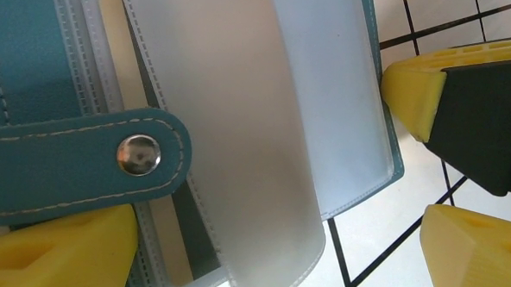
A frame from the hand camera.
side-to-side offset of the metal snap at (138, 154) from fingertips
3.1 centimeters left
